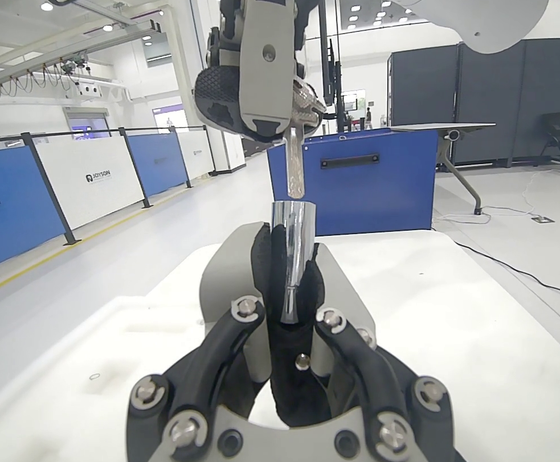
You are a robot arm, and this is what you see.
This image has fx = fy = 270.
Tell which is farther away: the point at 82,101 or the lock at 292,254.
The point at 82,101
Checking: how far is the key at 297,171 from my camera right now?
12.0 cm
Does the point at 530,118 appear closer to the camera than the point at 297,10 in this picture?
No
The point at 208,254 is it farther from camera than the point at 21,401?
Yes
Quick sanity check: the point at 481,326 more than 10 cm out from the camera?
Yes
